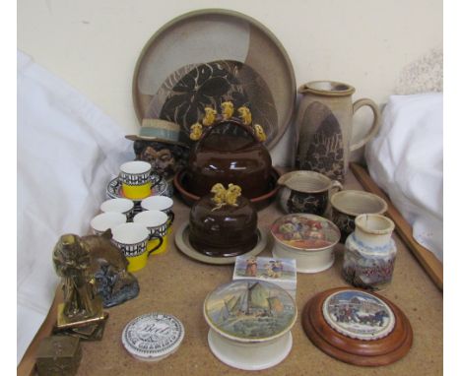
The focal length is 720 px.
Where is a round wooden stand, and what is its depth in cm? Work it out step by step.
Position in the image: (352, 344)
Endpoints: (301, 321), (409, 349)
Apparent size = sqrt((409 - 301)^2 + (349 - 321)^2) = 112 px
Real size ≈ 18.6 cm
Depth = focal length * real size / apparent size = 720 * 18.6 / 112 = 119.6 cm
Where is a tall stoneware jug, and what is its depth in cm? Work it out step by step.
Position in the image: (329, 127)
Endpoints: (323, 173), (334, 82)
Apparent size = sqrt((334 - 323)^2 + (173 - 82)^2) = 92 px
Real size ≈ 20.9 cm
Depth = focal length * real size / apparent size = 720 * 20.9 / 92 = 163.6 cm
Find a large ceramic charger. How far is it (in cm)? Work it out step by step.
Position in the image: (214, 72)
Endpoints: (137, 66), (293, 78)
Apparent size = sqrt((293 - 137)^2 + (78 - 66)^2) = 156 px
Real size ≈ 36.3 cm
Depth = focal length * real size / apparent size = 720 * 36.3 / 156 = 167.5 cm
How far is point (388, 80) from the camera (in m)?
1.727
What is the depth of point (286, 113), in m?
1.710
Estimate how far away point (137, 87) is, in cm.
168.2
